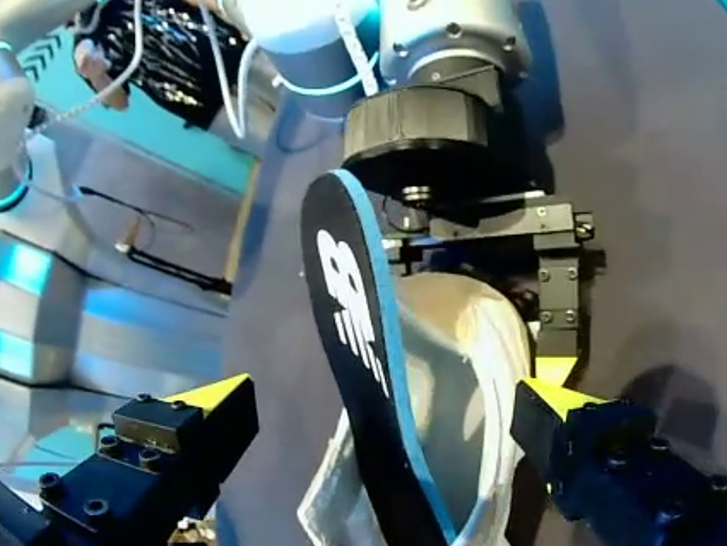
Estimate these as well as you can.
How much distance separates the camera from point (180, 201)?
Along the camera's viewing axis, point (180, 201) is 85.3 in out.
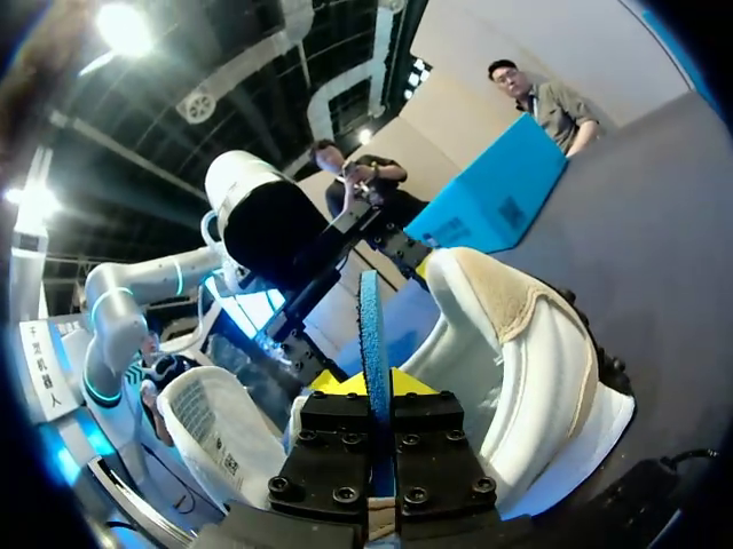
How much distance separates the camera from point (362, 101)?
Along the camera's viewing axis, point (362, 101) is 176.5 in out.
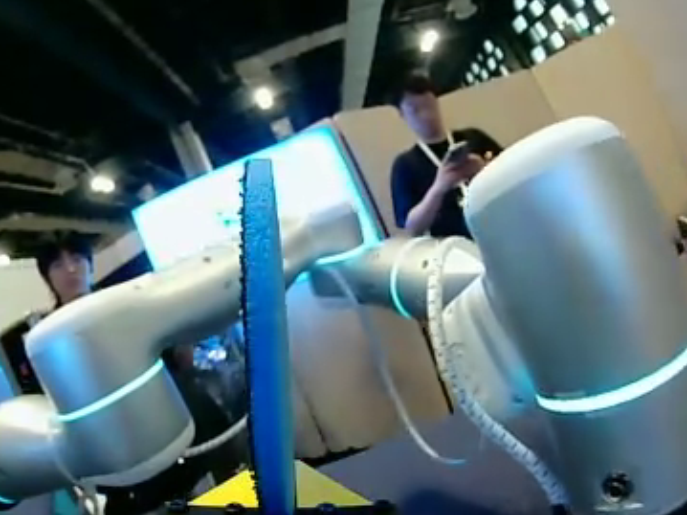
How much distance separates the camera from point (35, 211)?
Along the camera's viewing axis, point (35, 211) is 174.8 in out.
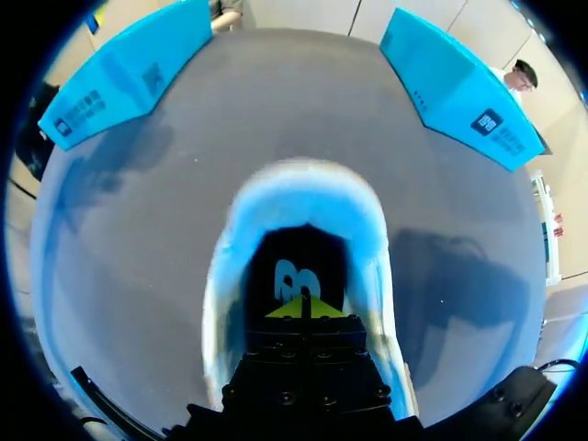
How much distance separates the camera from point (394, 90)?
Along the camera's viewing axis, point (394, 90) is 9.5 in out.
